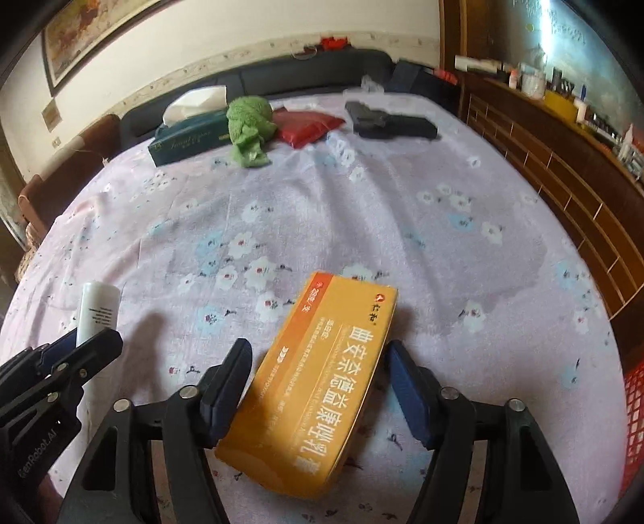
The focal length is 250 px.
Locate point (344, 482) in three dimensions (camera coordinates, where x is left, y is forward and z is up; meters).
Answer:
(-0.012, 0.085, -0.094)

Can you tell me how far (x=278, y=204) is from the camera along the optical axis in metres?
0.202

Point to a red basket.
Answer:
(633,415)

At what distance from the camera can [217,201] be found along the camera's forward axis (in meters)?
0.222

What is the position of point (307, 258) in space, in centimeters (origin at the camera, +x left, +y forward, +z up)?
(0.7, 16.5, 1.3)

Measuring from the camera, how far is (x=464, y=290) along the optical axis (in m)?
0.138

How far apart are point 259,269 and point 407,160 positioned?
0.658 ft

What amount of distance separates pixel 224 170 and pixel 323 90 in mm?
1145

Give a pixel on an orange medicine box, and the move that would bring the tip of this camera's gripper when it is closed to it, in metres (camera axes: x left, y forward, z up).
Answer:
(317,382), offset (0.001, -0.036, -0.005)

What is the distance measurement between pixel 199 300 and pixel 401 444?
14.9cm

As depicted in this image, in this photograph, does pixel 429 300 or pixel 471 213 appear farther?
pixel 471 213

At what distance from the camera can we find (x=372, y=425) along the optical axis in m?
0.101

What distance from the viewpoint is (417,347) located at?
12.1 centimetres

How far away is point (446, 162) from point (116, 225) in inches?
16.31

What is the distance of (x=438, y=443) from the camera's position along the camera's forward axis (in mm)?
57

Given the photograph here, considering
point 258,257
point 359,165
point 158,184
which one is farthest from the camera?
point 158,184

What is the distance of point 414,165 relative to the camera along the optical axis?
0.760 feet

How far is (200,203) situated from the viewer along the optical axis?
0.227 metres

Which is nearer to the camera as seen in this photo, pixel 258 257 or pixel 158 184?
pixel 258 257
